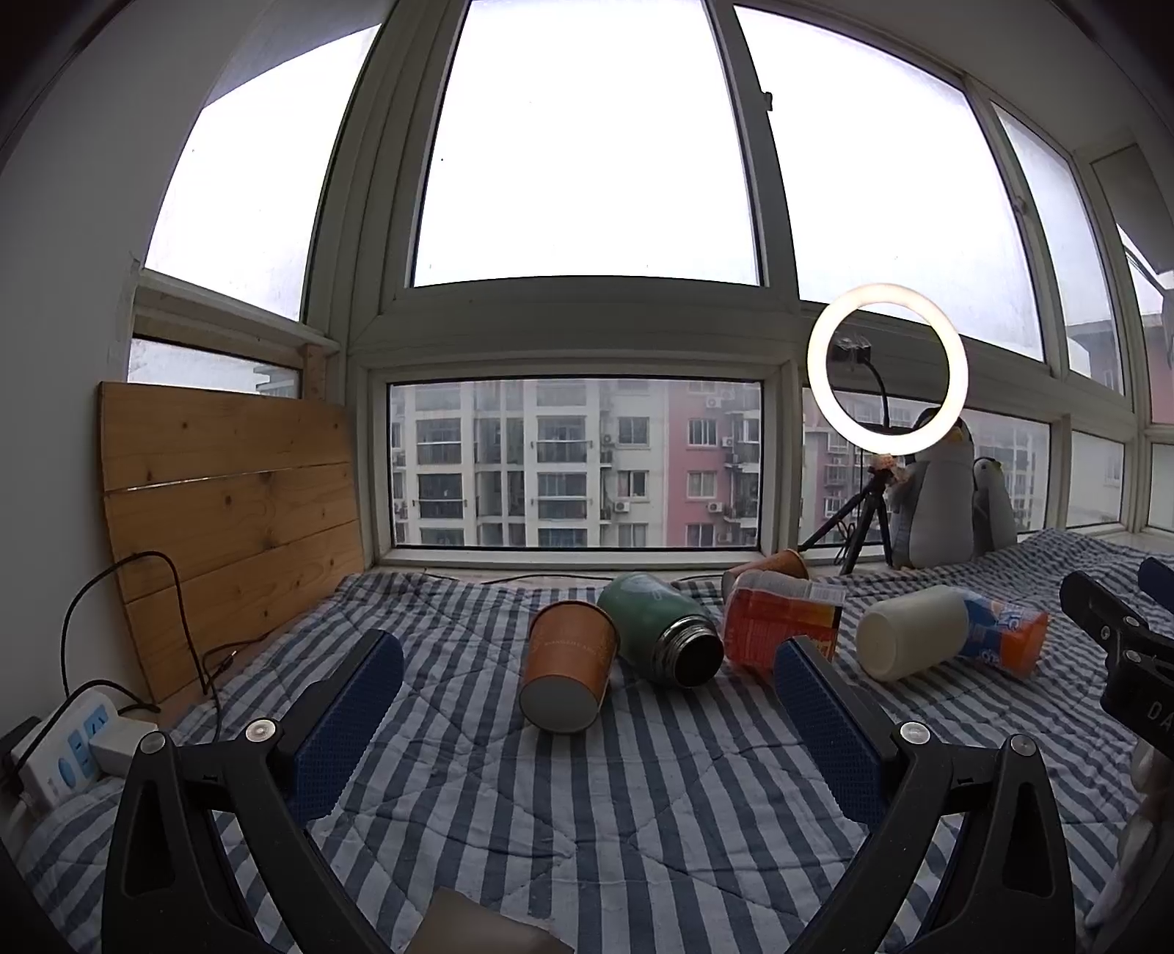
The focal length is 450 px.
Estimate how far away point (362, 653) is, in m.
0.089
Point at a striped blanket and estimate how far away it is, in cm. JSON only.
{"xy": [687, 823], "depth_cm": 19.0}
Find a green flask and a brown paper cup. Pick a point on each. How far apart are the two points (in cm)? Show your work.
Green flask: pixel (670, 641), depth ≈ 32.6 cm
Brown paper cup: pixel (572, 637), depth ≈ 30.7 cm
Difference in the image plane ≈ 7.3 cm
Depth difference = 32.6 - 30.7 = 1.9 cm
Total distance = sqrt(difference in the image plane^2 + depth difference^2) = sqrt(7.3^2 + 1.9^2) = 7.5 cm
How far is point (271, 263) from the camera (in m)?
0.487
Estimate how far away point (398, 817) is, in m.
0.182
